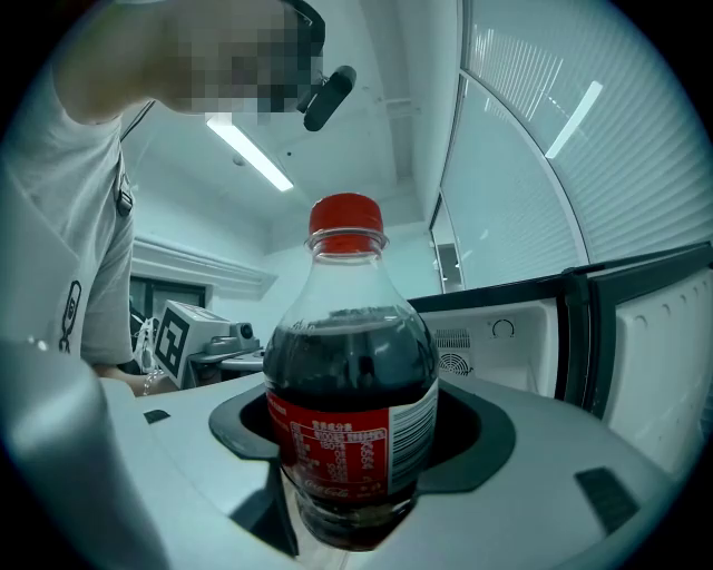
Q: distance between point [232, 287] and point [246, 255] (feet)? Leave out the unit.
Answer: 2.0
21 feet: is point [246, 255] farther than that from the camera?
Answer: no
Please determine how far apart point [303, 160] and point [413, 177] are. Measure in feet. Leave out the unit.
Answer: 5.7
How far are point [280, 183] and point [419, 199] from each other (feet)? Leave out the unit.
Answer: 6.6
Give me the depth of point [303, 160]. Measure in feet. Leave out the unit.
Answer: 6.6
What's the camera's distance to point [413, 177] (feet)? Leave out the unit.
Answer: 8.0
